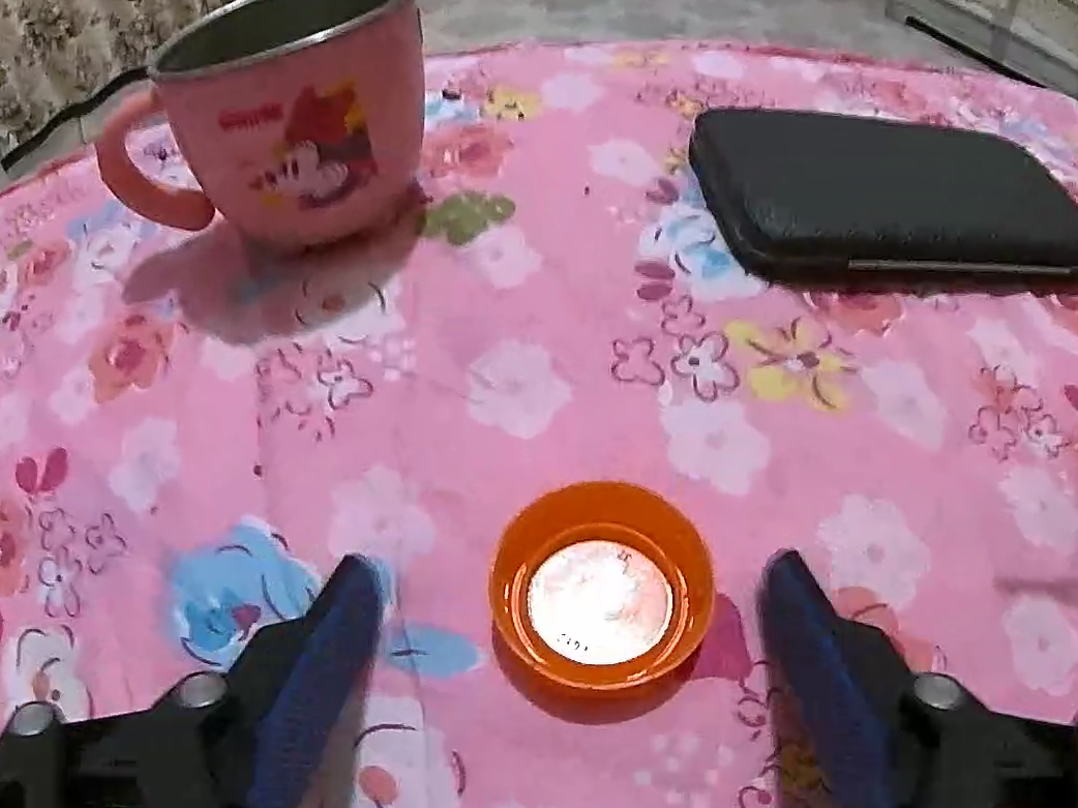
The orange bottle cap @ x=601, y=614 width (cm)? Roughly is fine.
approx. 4 cm
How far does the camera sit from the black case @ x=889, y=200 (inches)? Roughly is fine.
approx. 7 in
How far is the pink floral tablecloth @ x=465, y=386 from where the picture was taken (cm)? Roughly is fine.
approx. 15 cm
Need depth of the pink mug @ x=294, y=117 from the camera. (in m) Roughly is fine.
approx. 0.14 m
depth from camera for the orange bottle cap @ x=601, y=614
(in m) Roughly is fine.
approx. 0.12 m
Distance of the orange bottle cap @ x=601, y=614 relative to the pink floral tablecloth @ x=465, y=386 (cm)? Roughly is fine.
approx. 6 cm
